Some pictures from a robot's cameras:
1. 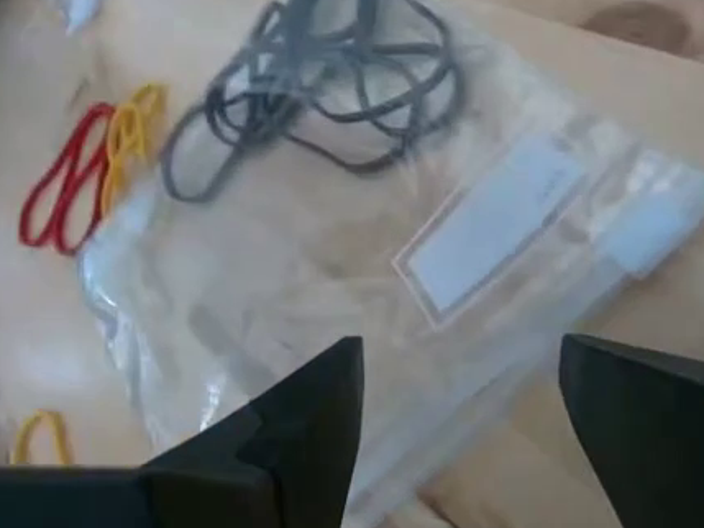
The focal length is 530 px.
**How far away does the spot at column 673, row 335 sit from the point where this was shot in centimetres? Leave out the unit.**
10

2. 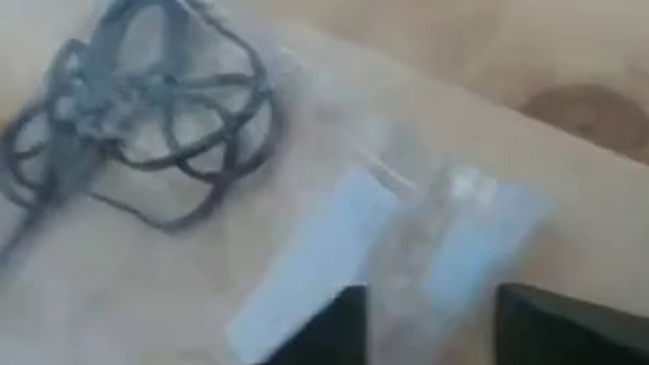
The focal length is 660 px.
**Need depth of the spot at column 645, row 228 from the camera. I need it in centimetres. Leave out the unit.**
10

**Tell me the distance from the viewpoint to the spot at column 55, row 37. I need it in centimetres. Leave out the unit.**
22

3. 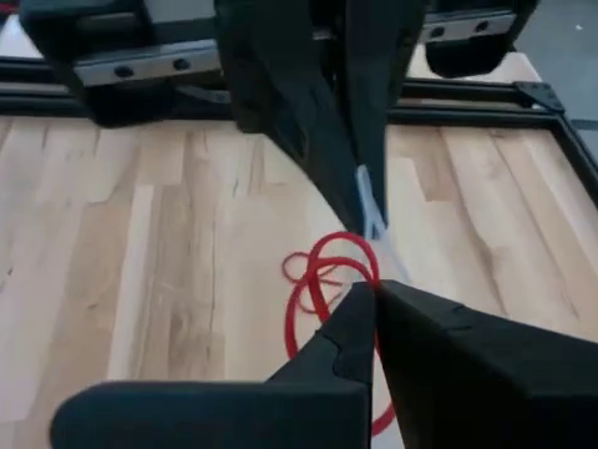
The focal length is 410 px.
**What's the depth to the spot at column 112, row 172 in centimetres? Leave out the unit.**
43

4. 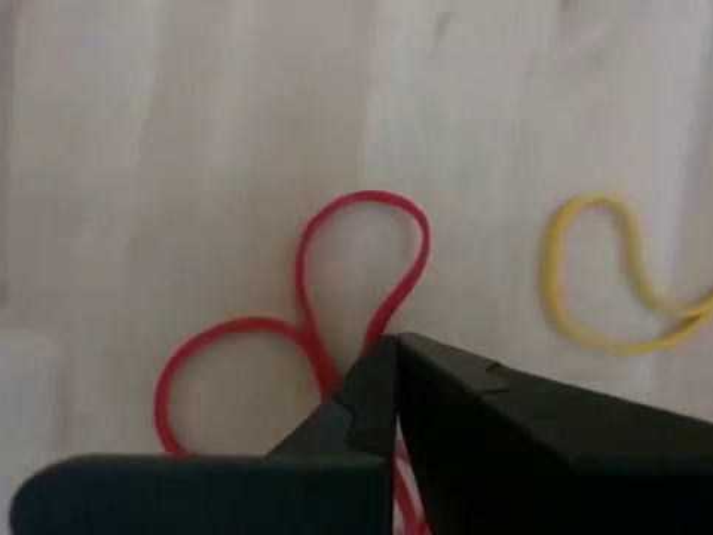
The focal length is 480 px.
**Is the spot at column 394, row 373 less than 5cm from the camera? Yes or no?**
no

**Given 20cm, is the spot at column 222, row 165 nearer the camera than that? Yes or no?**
yes

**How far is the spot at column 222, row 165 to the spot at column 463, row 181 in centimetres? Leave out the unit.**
5

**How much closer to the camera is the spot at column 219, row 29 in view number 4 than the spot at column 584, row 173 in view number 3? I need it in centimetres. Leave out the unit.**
40

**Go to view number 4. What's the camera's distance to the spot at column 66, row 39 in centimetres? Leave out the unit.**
8

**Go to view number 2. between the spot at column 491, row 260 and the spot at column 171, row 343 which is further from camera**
spot at column 171, row 343

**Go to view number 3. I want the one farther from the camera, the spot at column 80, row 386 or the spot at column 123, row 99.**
spot at column 80, row 386

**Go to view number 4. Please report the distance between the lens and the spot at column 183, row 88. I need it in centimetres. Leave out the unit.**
9

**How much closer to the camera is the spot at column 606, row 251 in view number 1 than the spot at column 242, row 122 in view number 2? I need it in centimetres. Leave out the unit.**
5

